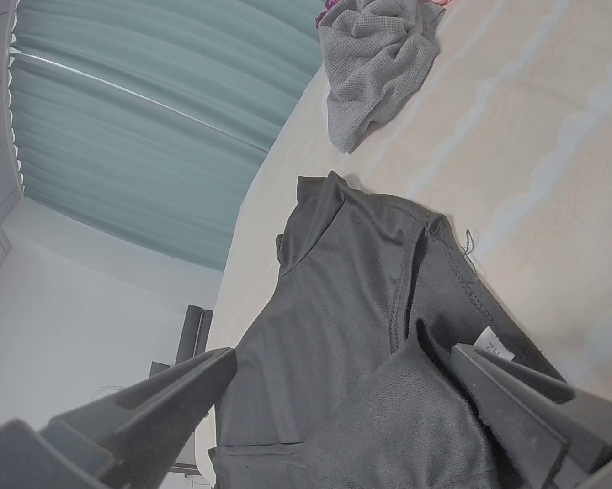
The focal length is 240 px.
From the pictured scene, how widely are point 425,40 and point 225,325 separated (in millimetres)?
771

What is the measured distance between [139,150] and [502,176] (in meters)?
2.18

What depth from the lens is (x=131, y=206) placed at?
200.5 cm

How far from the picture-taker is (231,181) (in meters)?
1.81

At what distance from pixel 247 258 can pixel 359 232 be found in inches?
20.49

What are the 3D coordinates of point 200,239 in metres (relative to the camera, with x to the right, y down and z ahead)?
(-1.070, -0.040, 2.337)

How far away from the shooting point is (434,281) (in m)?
0.13

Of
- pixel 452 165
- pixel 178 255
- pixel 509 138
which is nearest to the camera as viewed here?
pixel 509 138

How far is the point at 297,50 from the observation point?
112.4 cm

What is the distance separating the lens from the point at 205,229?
2.23m

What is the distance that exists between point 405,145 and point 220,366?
218 mm

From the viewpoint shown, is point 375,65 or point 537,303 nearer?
point 537,303

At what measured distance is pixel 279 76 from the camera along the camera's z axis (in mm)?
1235

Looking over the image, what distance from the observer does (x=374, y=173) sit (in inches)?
9.09

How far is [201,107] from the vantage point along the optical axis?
1.38m

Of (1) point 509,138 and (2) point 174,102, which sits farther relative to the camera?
(2) point 174,102

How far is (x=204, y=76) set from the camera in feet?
4.03

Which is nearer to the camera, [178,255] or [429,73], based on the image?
[429,73]

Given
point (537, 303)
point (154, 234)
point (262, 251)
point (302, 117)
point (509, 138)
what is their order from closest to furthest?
point (537, 303)
point (509, 138)
point (262, 251)
point (302, 117)
point (154, 234)

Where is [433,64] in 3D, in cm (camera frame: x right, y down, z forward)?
(13.2, -19.3, 18.9)

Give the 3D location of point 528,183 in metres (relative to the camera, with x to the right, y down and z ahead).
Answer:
(0.117, -0.032, 0.090)

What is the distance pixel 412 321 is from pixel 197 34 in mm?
1712

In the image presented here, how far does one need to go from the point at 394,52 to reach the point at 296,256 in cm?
27.5
